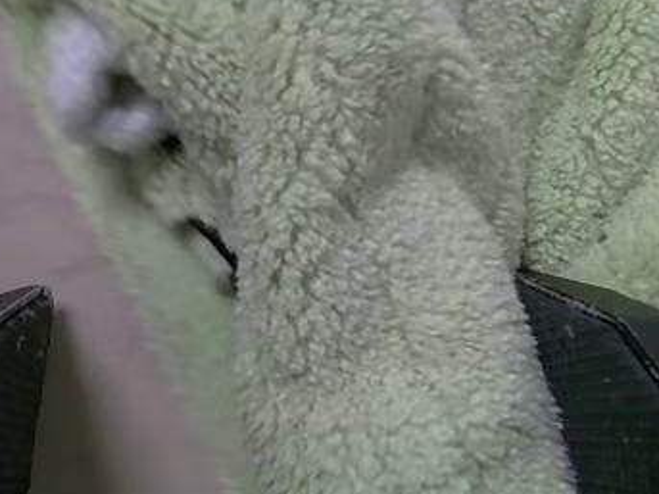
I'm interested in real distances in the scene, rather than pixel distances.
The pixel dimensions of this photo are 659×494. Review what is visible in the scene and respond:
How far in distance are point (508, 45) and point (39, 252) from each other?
2.60 inches

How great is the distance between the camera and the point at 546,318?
90mm

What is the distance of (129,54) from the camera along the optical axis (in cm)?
7.5

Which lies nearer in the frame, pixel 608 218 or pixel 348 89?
pixel 348 89

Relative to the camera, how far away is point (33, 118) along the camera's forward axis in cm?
10.6

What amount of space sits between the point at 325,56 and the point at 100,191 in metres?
0.040

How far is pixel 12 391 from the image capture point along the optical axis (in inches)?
3.15

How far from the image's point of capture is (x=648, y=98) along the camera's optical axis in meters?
0.104

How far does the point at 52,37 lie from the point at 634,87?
7.3 centimetres

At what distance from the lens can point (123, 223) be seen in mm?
101

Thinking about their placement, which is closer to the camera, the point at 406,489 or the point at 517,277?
the point at 406,489

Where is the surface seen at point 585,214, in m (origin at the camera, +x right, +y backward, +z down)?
(0.033, -0.105, -0.004)

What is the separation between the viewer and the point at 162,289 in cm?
10.1

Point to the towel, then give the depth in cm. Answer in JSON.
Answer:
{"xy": [408, 241], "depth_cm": 8.0}

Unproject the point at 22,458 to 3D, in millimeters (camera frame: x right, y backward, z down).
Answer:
(-35, -84, 25)

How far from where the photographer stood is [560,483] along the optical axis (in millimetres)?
81

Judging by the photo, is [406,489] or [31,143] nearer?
[406,489]
